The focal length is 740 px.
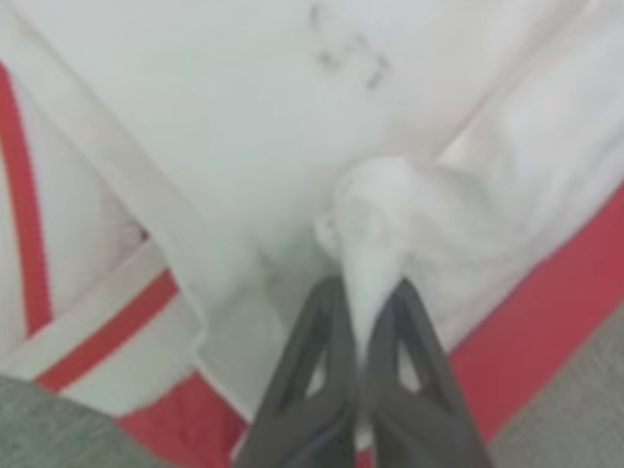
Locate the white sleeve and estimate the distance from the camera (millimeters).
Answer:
(372, 24), 114 millimeters

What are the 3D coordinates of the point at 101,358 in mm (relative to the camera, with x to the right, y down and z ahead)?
(-30, 18, 113)

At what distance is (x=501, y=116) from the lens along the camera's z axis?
108 millimetres

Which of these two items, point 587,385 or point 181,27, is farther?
point 587,385

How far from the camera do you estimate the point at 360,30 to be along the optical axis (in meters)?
0.114

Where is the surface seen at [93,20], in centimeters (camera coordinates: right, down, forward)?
(-3.0, -3.0, 10.9)

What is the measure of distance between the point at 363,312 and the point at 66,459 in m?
0.053

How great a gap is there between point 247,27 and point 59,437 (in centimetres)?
6.7

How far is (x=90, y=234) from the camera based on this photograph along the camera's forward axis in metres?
0.112

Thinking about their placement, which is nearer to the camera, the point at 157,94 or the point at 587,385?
the point at 157,94

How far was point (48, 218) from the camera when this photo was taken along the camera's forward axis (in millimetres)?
112

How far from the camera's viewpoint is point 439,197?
0.104 m

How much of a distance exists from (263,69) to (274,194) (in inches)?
0.74

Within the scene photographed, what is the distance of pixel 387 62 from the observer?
0.375 feet

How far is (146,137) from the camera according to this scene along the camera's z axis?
0.361ft

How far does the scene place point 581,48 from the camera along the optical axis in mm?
109
